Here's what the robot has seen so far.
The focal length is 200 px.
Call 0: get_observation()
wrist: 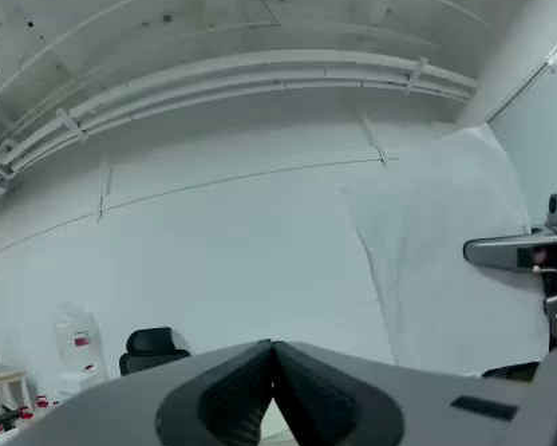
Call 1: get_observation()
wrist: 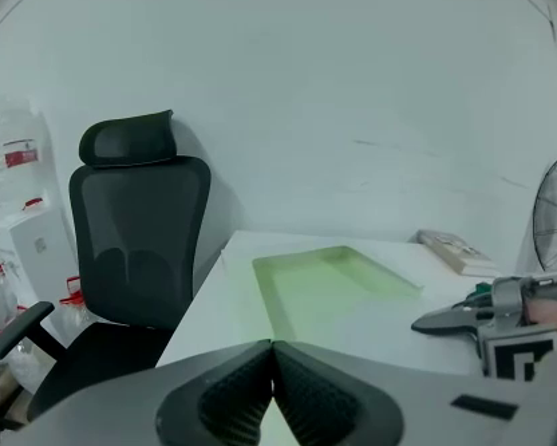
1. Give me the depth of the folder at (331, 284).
0.41 meters
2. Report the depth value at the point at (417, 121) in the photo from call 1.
0.59 meters
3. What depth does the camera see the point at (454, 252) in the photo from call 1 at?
0.53 meters
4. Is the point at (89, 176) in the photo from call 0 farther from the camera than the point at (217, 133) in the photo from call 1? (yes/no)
yes
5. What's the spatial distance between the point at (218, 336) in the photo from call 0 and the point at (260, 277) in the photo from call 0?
0.48 meters
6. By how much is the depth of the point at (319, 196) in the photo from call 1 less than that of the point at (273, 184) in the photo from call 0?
0.88 meters
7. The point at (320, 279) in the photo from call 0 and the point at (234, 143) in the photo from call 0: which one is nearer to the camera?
the point at (320, 279) in the photo from call 0
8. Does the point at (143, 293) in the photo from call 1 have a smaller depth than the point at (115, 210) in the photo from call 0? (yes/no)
yes
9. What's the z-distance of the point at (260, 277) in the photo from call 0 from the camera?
1.31 meters
